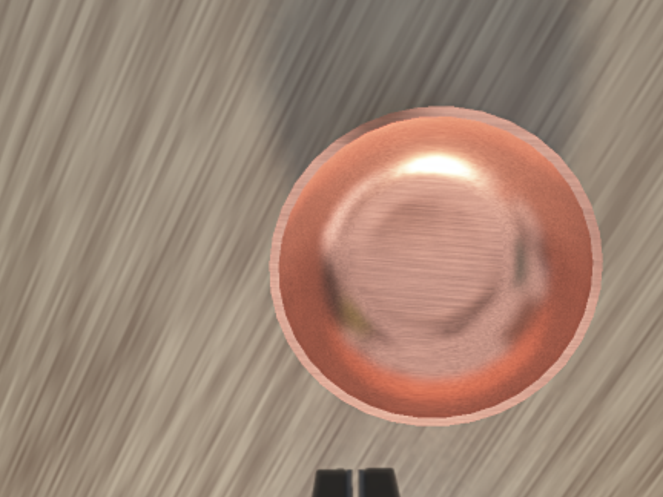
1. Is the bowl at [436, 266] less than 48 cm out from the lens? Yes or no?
yes
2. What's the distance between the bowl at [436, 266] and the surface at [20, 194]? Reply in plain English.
Straight-line distance, the bowl at [436, 266] to the surface at [20, 194]: 15.9 cm.
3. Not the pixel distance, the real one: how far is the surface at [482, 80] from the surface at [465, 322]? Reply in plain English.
Straight-line distance, the surface at [482, 80] to the surface at [465, 322]: 8.8 cm.
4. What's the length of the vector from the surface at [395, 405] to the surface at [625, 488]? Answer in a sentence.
As the crow flies, the surface at [395, 405] to the surface at [625, 488] is 11.1 cm.
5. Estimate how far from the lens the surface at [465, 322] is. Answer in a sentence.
The photo places the surface at [465, 322] at a depth of 21.4 cm.
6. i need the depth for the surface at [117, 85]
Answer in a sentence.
The z-distance from the camera to the surface at [117, 85] is 20.9 cm.
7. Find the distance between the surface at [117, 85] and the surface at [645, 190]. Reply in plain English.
Straight-line distance, the surface at [117, 85] to the surface at [645, 190]: 19.4 cm.
